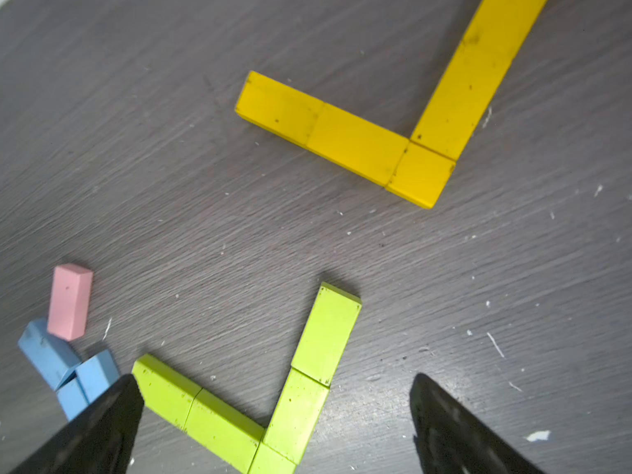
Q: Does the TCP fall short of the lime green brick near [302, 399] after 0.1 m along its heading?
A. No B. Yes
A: A
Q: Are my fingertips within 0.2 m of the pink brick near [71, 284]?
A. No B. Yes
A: A
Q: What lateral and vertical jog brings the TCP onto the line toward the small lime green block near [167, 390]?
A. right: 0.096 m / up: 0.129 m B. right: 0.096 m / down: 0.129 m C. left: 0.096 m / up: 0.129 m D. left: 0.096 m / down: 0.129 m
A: D
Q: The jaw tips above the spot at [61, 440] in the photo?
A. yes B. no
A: A
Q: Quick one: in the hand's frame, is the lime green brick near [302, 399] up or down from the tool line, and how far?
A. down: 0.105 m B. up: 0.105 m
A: A
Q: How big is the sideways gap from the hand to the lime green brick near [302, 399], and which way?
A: right: 0.015 m
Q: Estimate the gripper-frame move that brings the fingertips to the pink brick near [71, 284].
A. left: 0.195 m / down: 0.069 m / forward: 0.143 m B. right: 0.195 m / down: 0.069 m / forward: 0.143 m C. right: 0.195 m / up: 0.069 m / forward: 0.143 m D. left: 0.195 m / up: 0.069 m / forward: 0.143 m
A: A
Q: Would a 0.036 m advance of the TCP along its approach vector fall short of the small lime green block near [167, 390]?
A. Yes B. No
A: A
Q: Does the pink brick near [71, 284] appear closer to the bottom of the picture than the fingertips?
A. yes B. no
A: B
